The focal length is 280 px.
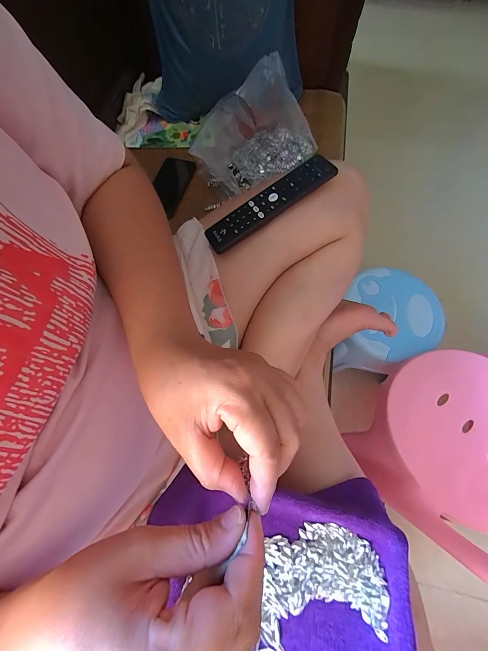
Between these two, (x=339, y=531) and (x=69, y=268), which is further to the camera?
(x=339, y=531)

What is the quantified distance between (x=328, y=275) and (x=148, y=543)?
30.1 centimetres

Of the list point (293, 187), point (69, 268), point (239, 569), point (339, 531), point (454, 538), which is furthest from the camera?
point (454, 538)

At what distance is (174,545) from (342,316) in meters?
0.39

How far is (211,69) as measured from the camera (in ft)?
2.01

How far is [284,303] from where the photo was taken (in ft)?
1.20

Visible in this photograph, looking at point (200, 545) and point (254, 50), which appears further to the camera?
point (254, 50)

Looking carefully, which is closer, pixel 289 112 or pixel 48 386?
pixel 48 386

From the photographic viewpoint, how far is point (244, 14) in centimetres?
52.5

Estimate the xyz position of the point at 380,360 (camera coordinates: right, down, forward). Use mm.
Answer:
(338, 83, 712)

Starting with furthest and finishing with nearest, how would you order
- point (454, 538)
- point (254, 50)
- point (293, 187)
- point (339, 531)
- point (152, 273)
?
1. point (254, 50)
2. point (454, 538)
3. point (293, 187)
4. point (339, 531)
5. point (152, 273)

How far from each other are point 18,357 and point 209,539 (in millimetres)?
146

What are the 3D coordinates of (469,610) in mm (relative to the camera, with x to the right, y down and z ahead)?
(538, 677, 727)

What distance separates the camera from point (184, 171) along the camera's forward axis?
0.66m

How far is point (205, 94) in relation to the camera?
639mm

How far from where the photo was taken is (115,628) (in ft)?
0.40

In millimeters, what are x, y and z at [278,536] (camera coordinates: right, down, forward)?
(31, 191, 266)

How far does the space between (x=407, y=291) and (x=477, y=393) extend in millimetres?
278

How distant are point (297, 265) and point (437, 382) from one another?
47.8 centimetres

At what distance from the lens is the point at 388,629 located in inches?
9.10

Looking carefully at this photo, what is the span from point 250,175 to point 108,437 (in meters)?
0.62

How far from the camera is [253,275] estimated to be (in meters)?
0.36

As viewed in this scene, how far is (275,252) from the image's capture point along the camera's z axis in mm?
344
